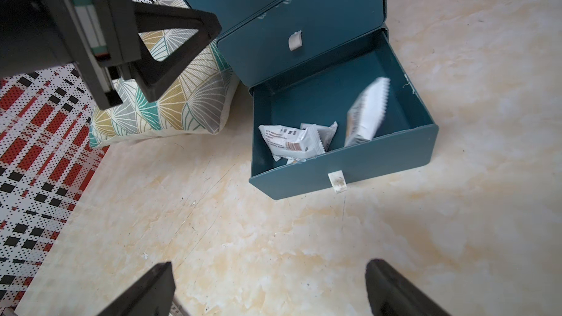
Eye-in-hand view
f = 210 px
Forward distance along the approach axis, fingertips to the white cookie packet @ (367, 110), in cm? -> 13.3 cm ahead.
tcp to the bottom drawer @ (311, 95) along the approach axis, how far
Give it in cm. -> Roughly 28.8 cm ahead of the tips.
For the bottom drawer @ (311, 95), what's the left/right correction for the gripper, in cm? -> It's 7.1 cm right.
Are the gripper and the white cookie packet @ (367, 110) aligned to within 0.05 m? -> No.
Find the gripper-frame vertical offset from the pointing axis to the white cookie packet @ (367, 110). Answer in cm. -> The gripper should go 3.9 cm up.
